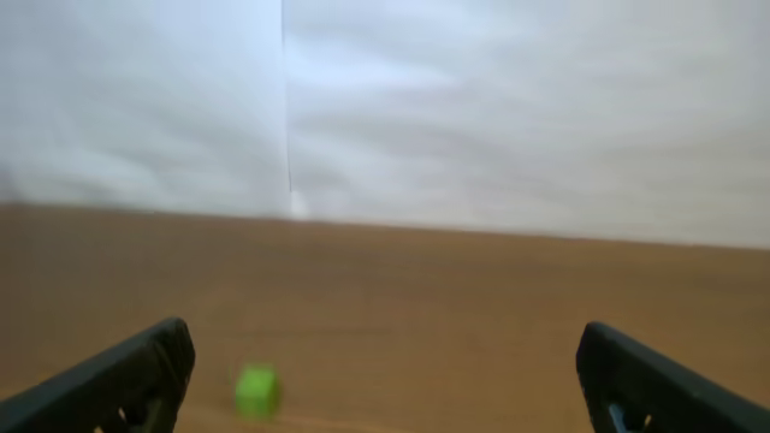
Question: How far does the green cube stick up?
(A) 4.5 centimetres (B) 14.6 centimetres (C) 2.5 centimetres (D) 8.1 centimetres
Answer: (C)

